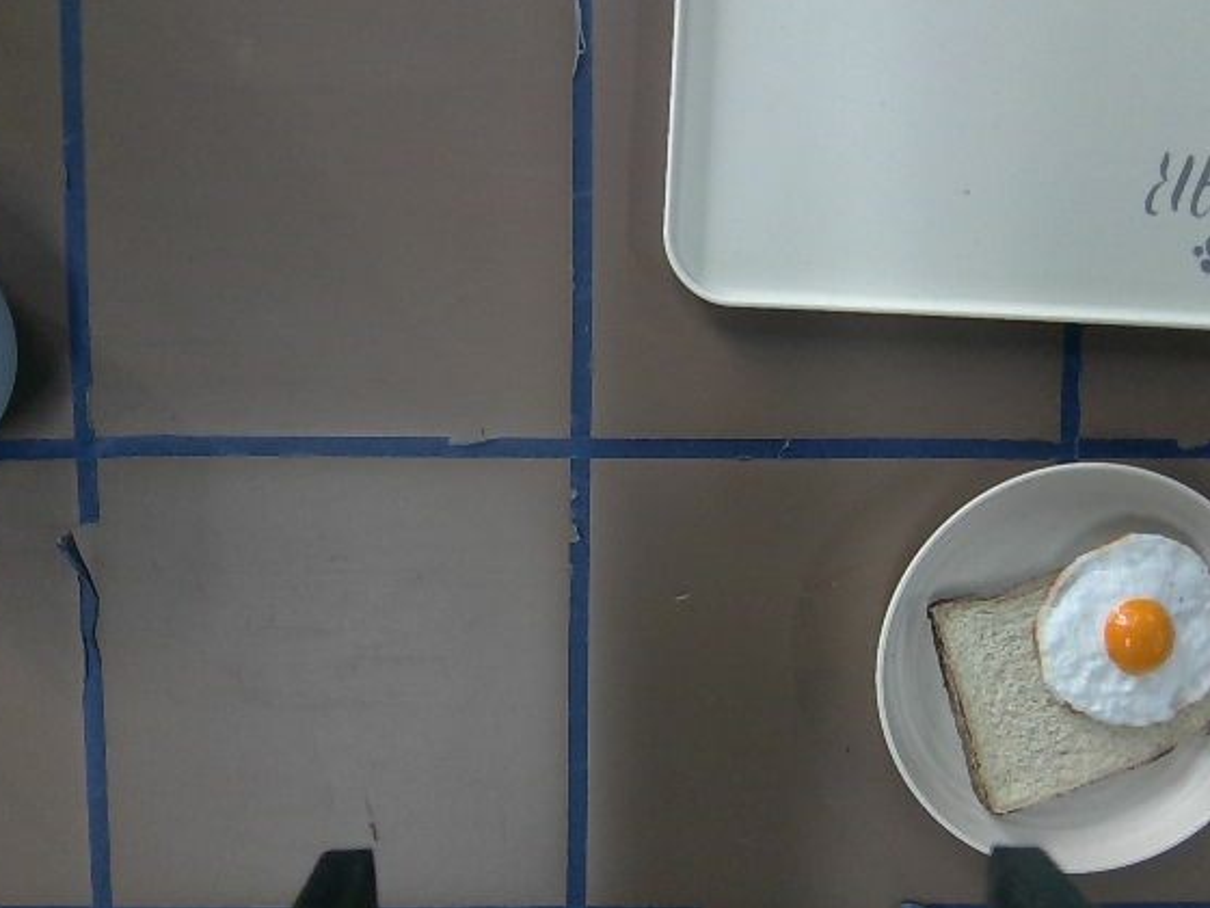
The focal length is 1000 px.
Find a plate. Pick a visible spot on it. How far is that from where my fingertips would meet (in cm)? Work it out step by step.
Where the fingertips would meet: pixel (673, 873), depth ≈ 16.0 cm
Plate: pixel (1033, 522), depth ≈ 48.7 cm
Forward = object depth - fingertip depth = 48.7 - 16.0 = 32.7 cm
Right of the fingertips ≈ 20.0 cm
Down from the fingertips ≈ -5.4 cm
Total distance = √(forward² + right² + down²) = √(32.7² + 20.0² + (-5.4)²) = 38.7 cm
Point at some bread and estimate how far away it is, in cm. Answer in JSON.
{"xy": [1033, 749], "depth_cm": 48.7}
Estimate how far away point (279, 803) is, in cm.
50.3
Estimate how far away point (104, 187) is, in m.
0.474
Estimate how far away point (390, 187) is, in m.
0.477
